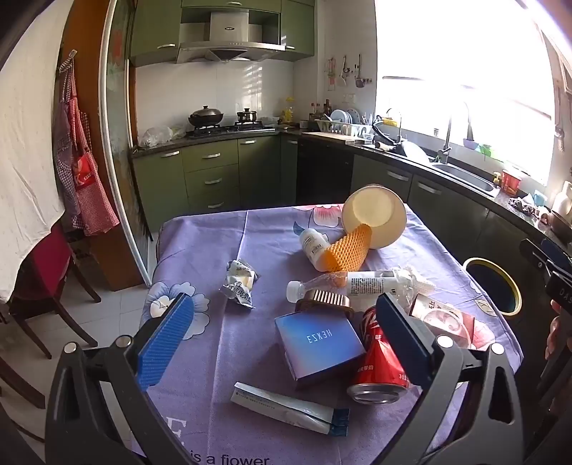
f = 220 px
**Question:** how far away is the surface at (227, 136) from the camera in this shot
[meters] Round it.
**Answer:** 1.61 meters.

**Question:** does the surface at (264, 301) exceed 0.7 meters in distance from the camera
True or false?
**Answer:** False.

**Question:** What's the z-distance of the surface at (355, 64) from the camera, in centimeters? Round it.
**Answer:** 143 centimeters.

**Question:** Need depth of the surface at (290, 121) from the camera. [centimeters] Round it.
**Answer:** 217 centimeters.

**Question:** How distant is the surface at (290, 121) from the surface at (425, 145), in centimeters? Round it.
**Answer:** 146 centimeters.

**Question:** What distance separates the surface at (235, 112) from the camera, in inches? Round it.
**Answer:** 78 inches.

